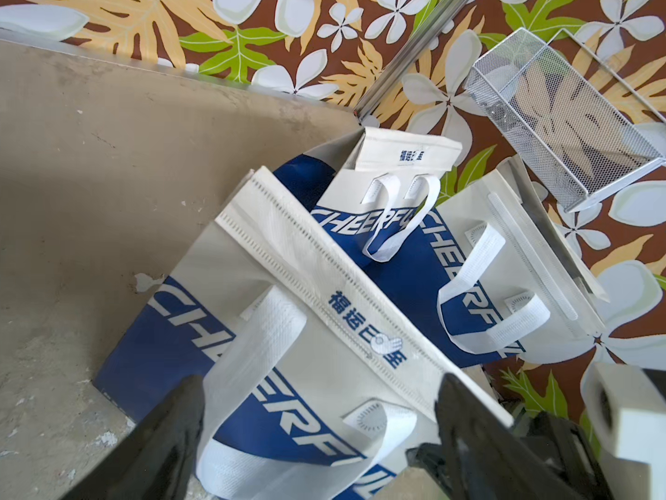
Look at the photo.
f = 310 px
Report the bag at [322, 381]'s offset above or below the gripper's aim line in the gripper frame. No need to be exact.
down: 7 cm

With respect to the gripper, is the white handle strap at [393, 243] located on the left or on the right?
right

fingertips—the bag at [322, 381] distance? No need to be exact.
approximately 9 cm

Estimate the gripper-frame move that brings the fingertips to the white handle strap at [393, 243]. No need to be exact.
right: 9 cm / down: 13 cm / forward: 29 cm

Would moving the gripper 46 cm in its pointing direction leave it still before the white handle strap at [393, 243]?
no

